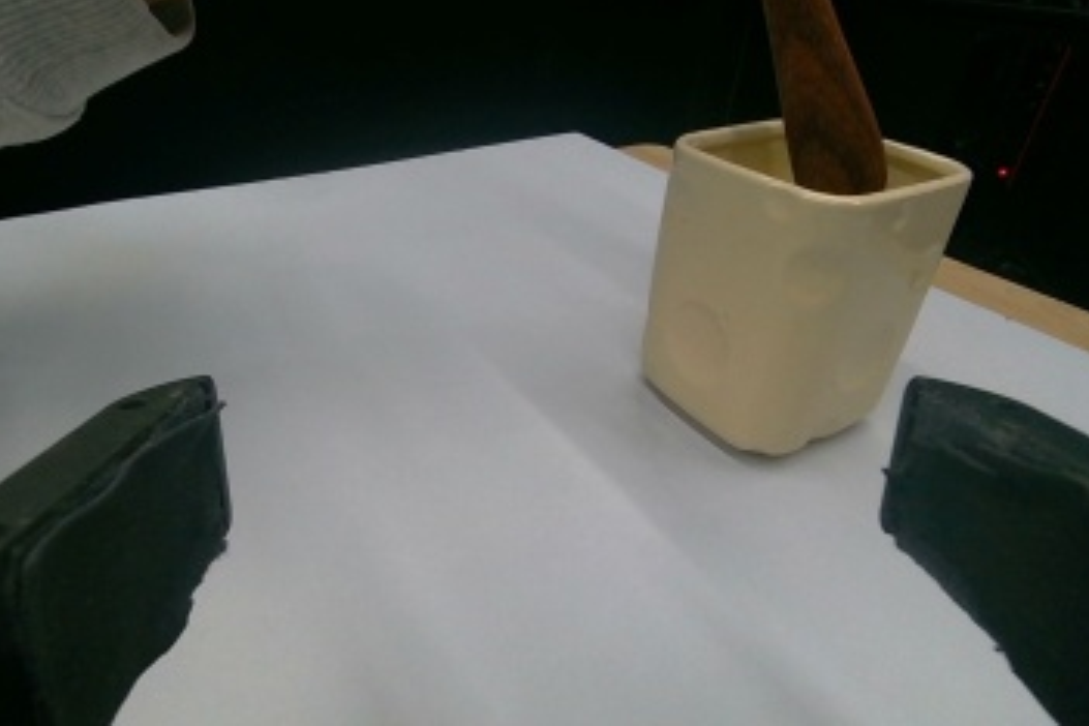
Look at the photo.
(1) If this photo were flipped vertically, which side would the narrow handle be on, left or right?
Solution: Right
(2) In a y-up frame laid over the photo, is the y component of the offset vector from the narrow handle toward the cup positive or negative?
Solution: Negative
